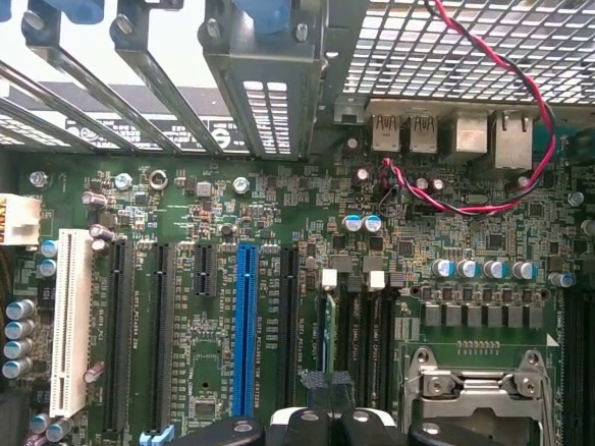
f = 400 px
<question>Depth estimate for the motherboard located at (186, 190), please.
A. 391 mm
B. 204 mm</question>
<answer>B.</answer>
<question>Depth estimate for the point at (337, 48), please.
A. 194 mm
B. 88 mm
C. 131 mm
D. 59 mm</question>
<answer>C.</answer>
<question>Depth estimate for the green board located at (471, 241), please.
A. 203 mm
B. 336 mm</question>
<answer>A.</answer>
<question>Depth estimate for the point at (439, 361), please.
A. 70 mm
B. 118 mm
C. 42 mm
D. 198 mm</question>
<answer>D.</answer>
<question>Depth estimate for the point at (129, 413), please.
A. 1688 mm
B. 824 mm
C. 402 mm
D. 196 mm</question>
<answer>D.</answer>
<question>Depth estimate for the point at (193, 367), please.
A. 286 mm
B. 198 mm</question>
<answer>B.</answer>
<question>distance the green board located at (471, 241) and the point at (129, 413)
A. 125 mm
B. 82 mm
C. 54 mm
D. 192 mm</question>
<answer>D.</answer>
